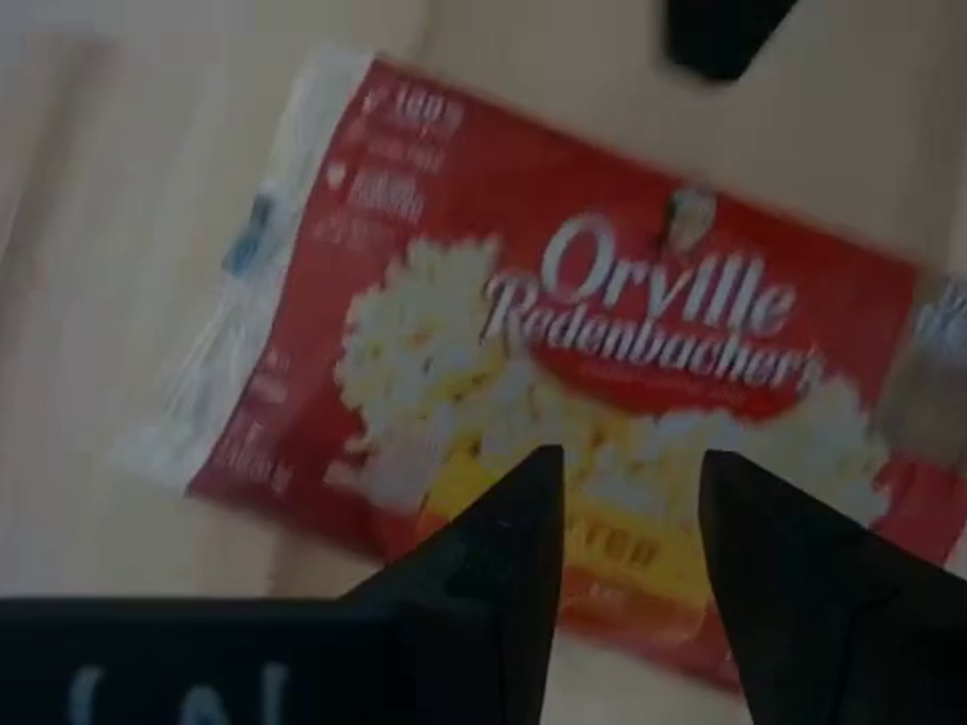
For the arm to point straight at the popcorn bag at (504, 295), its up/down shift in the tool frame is 2.4 cm up.
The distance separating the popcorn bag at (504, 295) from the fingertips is 4.8 cm.
